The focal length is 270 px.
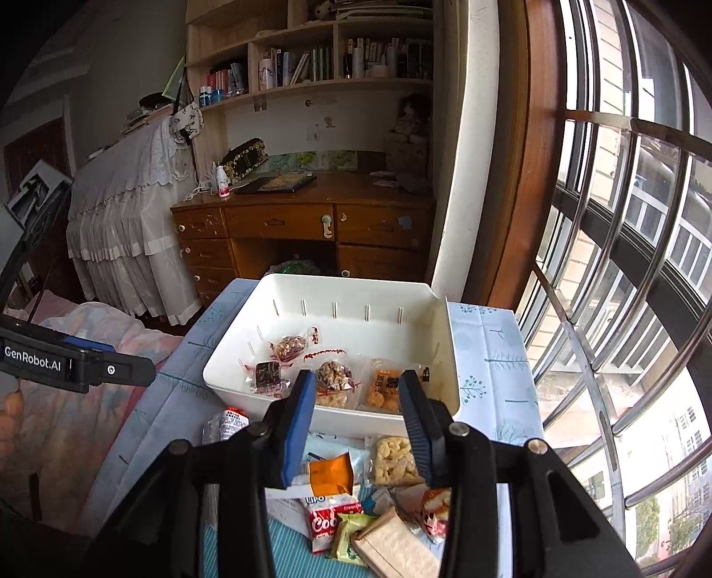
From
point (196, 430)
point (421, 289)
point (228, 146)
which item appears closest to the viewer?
point (196, 430)

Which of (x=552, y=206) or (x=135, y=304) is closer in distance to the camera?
(x=552, y=206)

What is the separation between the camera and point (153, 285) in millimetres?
1252

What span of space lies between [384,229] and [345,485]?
0.828m

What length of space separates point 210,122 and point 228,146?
22.8 cm

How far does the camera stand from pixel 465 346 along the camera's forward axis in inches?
17.58

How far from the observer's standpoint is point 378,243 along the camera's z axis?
0.958 m

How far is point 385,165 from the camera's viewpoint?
1.232 m

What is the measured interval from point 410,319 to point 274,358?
24.2 cm

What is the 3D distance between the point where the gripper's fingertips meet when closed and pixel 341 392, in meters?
0.216

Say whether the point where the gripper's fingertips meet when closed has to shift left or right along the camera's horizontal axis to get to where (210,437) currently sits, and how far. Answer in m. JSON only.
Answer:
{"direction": "left", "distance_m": 0.183}

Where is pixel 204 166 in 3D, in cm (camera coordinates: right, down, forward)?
(-82.2, -75.3, 115.9)

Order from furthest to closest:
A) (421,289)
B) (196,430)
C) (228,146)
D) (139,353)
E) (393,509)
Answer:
(228,146), (139,353), (421,289), (196,430), (393,509)

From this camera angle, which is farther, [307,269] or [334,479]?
[307,269]

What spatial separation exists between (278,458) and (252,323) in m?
0.384

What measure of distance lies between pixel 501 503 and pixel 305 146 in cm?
156.1

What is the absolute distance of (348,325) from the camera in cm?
48.9

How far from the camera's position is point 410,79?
0.737 m

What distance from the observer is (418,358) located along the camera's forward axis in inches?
16.82

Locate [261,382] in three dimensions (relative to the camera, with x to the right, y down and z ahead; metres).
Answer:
(-0.140, 0.111, 0.372)

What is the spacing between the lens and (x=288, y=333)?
47.4 cm

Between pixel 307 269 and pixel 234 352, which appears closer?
pixel 234 352

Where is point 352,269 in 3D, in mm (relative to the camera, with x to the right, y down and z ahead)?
(-18, -143, 1053)

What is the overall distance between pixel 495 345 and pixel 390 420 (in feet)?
0.931

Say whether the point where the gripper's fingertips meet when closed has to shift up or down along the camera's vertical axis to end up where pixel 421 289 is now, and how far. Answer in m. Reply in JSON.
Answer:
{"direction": "up", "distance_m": 0.065}

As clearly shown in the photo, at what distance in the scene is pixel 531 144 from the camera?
417mm

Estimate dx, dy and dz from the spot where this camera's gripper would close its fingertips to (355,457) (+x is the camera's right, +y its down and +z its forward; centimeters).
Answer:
(-0.3, 13.9, 15.4)
